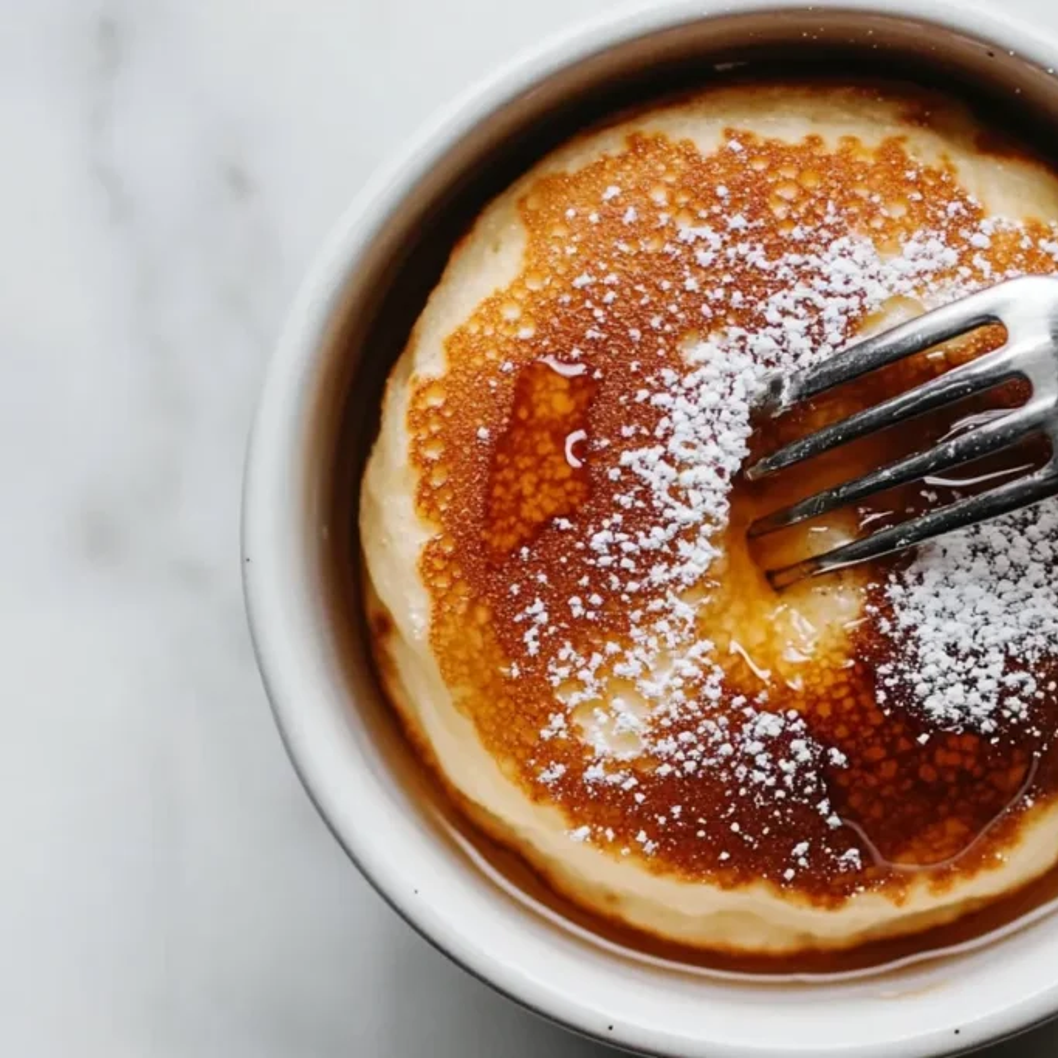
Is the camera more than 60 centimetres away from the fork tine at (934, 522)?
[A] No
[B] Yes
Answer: A
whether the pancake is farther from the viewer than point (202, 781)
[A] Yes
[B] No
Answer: B
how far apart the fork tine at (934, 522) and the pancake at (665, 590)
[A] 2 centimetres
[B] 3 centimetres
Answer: B
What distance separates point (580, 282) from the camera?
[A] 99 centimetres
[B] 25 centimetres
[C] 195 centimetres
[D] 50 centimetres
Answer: B
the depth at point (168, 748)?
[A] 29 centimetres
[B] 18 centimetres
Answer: A
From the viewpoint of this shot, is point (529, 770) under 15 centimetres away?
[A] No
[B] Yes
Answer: A
